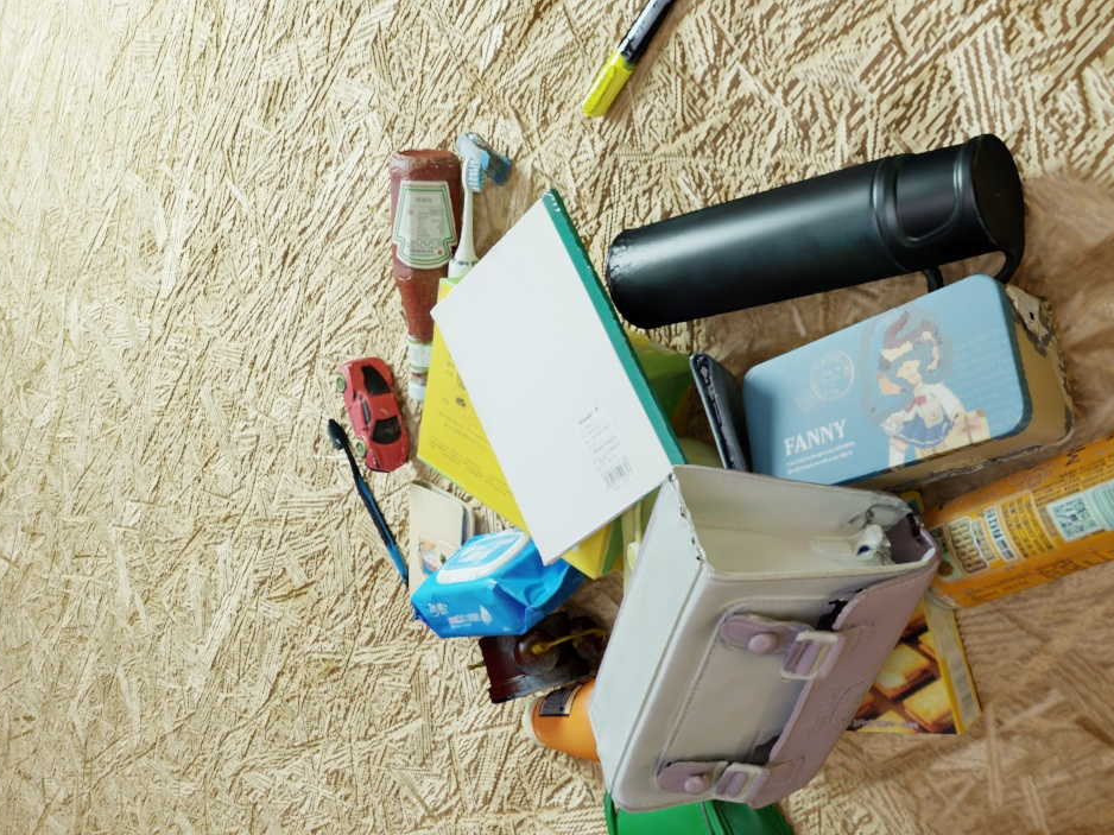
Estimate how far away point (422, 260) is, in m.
0.860
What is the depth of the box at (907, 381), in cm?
60.2
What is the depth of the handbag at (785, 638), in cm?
60.4
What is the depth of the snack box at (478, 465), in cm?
80.4
